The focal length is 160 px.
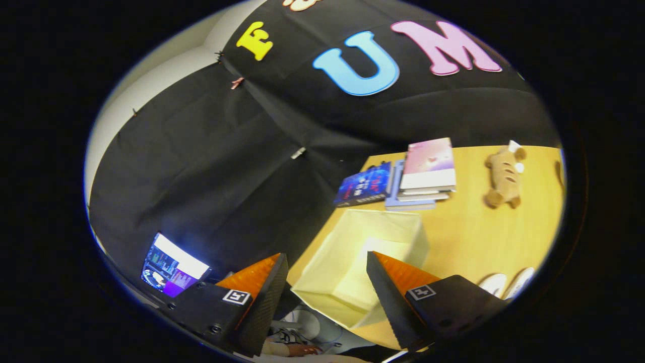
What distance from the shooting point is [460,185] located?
1.306ft

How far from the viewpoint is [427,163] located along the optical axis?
0.444m

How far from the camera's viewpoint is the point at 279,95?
2.603 ft

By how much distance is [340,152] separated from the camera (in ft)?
3.221

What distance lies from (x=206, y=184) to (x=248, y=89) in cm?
73.0

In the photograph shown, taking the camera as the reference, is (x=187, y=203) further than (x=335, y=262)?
Yes

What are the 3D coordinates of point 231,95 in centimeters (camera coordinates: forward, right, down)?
(78.2, -63.1, -70.1)

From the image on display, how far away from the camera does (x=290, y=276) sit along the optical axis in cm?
61.0

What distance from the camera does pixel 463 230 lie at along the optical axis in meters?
0.305

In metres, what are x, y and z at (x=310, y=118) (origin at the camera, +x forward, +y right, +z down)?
(0.864, -0.099, -0.456)

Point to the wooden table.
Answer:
(468, 237)

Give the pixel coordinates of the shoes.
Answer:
(496, 282)

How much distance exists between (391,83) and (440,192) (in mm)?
488

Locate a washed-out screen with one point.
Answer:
(174, 264)

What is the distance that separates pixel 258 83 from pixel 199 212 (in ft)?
3.073

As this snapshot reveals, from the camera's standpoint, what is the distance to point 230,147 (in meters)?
0.815

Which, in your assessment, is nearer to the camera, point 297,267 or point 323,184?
point 297,267

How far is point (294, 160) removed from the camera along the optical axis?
1021 mm

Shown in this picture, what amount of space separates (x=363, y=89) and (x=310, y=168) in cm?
65.6

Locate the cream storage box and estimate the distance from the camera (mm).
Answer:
(362, 262), 427 mm

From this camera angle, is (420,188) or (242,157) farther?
(242,157)
